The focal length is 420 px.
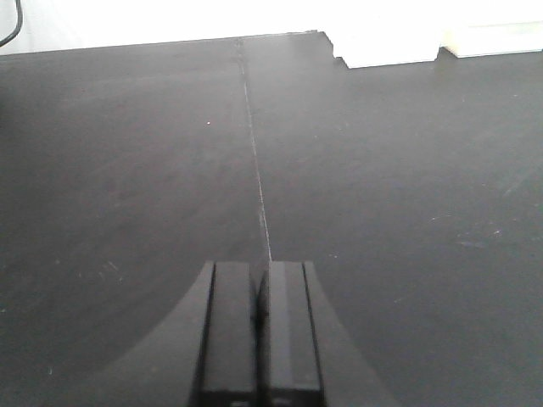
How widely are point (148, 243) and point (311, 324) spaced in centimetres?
26.6

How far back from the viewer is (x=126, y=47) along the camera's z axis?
0.766 m

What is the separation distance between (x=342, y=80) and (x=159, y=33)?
0.366 metres

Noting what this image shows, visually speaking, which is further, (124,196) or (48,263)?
(124,196)

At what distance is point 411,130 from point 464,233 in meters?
0.163

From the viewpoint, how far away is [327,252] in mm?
312

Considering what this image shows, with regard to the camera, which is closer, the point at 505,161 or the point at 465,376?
the point at 465,376

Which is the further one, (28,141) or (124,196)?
(28,141)

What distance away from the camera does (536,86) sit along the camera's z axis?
1.731 ft

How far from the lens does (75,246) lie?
1.093ft

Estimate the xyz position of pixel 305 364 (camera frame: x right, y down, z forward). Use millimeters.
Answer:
(8, 32, 74)

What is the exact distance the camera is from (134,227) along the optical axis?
34.8cm

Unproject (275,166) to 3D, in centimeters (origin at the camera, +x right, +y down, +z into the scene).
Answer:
(1.3, -1.8, 41.3)

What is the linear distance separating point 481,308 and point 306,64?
470 millimetres

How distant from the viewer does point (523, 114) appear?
0.472 metres

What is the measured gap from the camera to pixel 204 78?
0.624 meters

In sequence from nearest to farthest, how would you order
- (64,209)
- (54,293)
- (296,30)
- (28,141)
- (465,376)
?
(465,376), (54,293), (64,209), (28,141), (296,30)

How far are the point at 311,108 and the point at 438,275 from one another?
0.932 feet

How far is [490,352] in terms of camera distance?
24.1 centimetres

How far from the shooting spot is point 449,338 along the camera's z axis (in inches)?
9.79

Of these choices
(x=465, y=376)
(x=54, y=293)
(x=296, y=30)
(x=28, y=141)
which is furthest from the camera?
(x=296, y=30)

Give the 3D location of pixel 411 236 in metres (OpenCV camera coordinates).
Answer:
(0.114, 0.040, 0.319)

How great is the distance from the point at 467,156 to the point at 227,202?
0.773ft
